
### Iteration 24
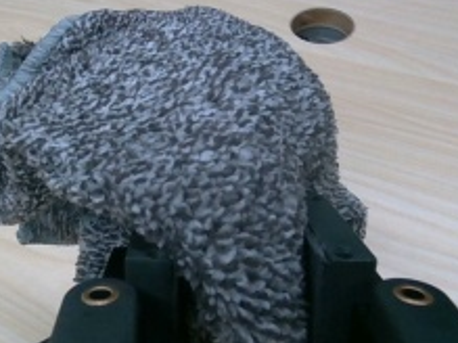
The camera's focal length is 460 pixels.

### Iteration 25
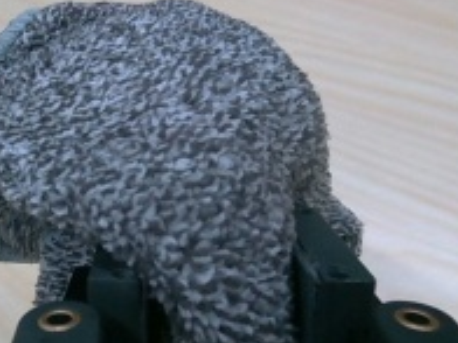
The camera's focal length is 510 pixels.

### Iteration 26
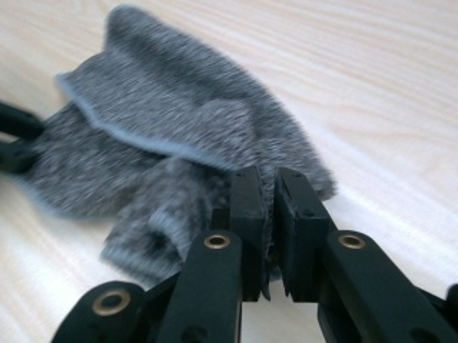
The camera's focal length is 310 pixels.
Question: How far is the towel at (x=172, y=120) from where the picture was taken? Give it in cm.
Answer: 19.9 centimeters.

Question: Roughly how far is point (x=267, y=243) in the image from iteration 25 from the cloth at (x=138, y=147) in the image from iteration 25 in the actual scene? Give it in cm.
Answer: 2.6 centimeters.

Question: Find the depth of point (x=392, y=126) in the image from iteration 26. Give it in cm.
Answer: 19.9 centimeters.

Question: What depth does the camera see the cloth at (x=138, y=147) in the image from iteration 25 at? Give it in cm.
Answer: 8.4 centimeters.

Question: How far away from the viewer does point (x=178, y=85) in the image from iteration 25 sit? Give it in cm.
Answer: 9.3 centimeters.

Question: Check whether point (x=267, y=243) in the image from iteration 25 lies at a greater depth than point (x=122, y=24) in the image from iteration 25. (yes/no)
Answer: No.

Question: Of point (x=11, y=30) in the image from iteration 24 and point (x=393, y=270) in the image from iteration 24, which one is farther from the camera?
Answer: Point (x=11, y=30) in the image from iteration 24.

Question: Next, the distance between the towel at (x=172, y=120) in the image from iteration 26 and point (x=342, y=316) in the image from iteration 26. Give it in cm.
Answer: 15.9 centimeters.

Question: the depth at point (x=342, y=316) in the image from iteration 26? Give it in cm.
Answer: 6.8 centimeters.

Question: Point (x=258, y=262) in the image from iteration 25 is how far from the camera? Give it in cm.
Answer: 7.8 centimeters.

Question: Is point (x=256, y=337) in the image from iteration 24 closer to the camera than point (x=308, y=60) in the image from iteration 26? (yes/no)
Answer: Yes.

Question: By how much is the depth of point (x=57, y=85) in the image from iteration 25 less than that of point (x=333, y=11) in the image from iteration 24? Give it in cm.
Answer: 29.5 centimeters.

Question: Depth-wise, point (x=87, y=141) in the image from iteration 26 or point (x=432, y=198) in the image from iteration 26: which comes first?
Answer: Point (x=432, y=198) in the image from iteration 26.

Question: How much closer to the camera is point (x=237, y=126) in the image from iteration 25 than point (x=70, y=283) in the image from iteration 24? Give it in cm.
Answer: 15.0 centimeters.

